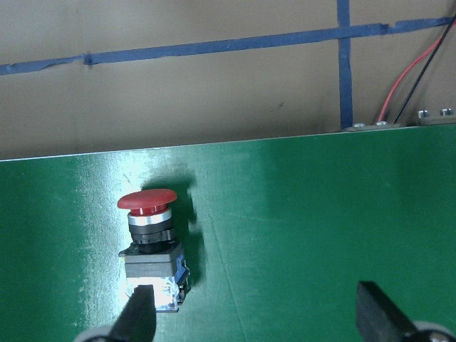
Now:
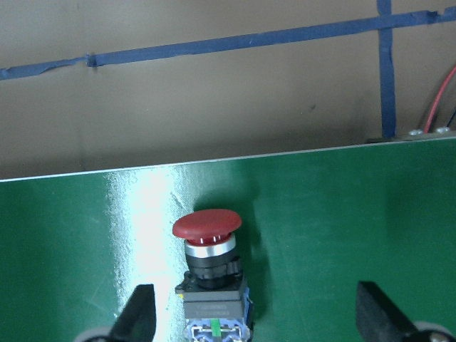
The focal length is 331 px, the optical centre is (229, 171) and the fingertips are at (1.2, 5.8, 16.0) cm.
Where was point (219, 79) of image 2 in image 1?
[200, 78]
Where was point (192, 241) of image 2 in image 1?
[133, 212]
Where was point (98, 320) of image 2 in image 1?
[58, 285]
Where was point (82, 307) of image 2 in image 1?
[45, 274]
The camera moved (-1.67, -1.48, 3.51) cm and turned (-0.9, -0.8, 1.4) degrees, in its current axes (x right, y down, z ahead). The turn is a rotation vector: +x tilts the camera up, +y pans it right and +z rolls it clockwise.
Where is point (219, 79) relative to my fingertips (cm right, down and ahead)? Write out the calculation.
In image 1: (200, 78)
Lens distortion: small
Without the rotation = (200, 78) rotated by (0.9, 0.8, -1.4) degrees = (202, 73)
Shift in x = 202 - 219 = -17 px
Pixels from centre = 202 - 229 = -27 px
Depth = (focal length × move right - pixels from centre × move ahead) / shift = (331 × (-1.67) - (-27) × 3.51) / (-17) = (-552.77 - (-94.77)) / (-17) = -458 / (-17) = 26.9 cm
Right of the camera = (x - centre x) × depth / focal length = (219 - 229) × 26.9 / 331 = -0.8 cm
Down from the camera = (y - centre y) × depth / focal length = (79 - 171) × 26.9 / 331 = -7.5 cm
From the fingertips = (right, down, depth) - fingertips = (-0.8, -7.5, 26.9) - (1.2, 5.8, 16.0) = (-2.0, -13.3, 10.9) cm
Would the fingertips close on that exact spot? no
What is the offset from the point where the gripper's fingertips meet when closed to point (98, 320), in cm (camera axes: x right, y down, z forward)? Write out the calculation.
In image 1: (58, 285)
Lens distortion: small
Without the rotation = (58, 285) rotated by (0.9, 0.8, -1.4) degrees = (67, 282)
Shift in y = 282 - 320 = -38 px
Pixels from centre = 282 - 171 = 111 px
Depth = (focal length × move down - pixels from centre × move ahead) / shift = (331 × (-1.48) - 111 × 3.51) / (-38) = (-489.88 - 389.61) / (-38) = -879.49 / (-38) = 23.1 cm
Right of the camera = (x - centre x) × depth / focal length = (98 - 229) × 23.1 / 331 = -9.1 cm
Down from the camera = (y - centre y) × depth / focal length = (320 - 171) × 23.1 / 331 = 10.4 cm
From the fingertips = (right, down, depth) - fingertips = (-9.1, 10.4, 23.1) - (1.2, 5.8, 16.0) = (-10.3, 4.6, 7.1) cm
Would the fingertips close on that exact spot? no
